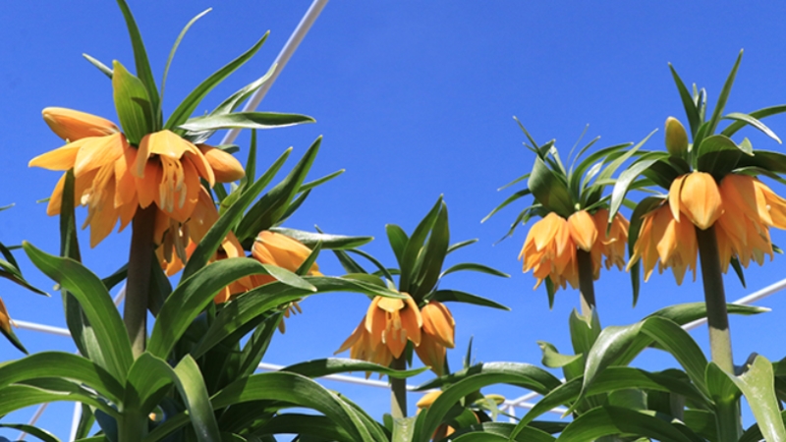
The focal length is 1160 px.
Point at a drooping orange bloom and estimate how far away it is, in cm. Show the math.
Location: (128, 171)
Edges: (33, 159), (242, 175)
Size in pixels = √((242 − 33)² + (175 − 159)²) = 210 px
True size ≈ 15.3 cm
Distance = focal length × true size ÷ size in pixels = 1160 × 15.3 ÷ 210 = 84.5 cm
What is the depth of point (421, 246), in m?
1.171
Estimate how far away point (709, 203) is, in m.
0.933
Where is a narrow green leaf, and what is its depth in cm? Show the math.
Location: (268, 303)
Edges: (150, 343), (398, 294)
Size in pixels = √((398 − 150)² + (343 − 294)²) = 253 px
True size ≈ 17.6 cm
Distance = focal length × true size ÷ size in pixels = 1160 × 17.6 ÷ 253 = 80.7 cm
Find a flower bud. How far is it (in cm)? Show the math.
Location: (77, 124)
Edges: (43, 118), (119, 131)
Size in pixels = √((119 − 43)² + (131 − 118)²) = 77 px
True size ≈ 5.8 cm
Distance = focal length × true size ÷ size in pixels = 1160 × 5.8 ÷ 77 = 87.4 cm
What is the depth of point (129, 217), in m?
0.855
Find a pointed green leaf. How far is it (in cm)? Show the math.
Location: (90, 306)
Edges: (26, 242), (131, 363)
Size in pixels = √((131 − 26)² + (363 − 242)²) = 160 px
True size ≈ 10.8 cm
Distance = focal length × true size ÷ size in pixels = 1160 × 10.8 ÷ 160 = 78.3 cm
